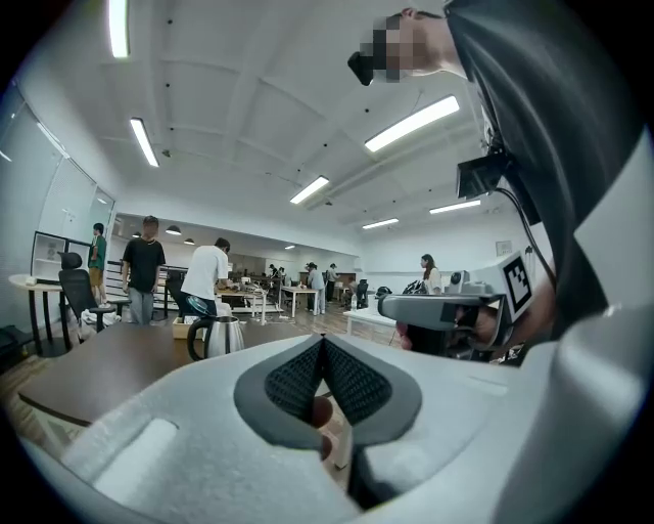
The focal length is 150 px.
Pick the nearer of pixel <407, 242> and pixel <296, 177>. Pixel <296, 177>.
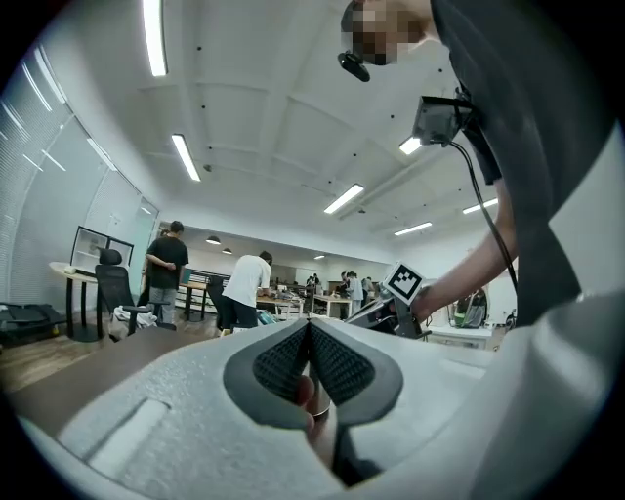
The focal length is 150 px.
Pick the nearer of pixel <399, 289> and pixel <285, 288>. Pixel <399, 289>.
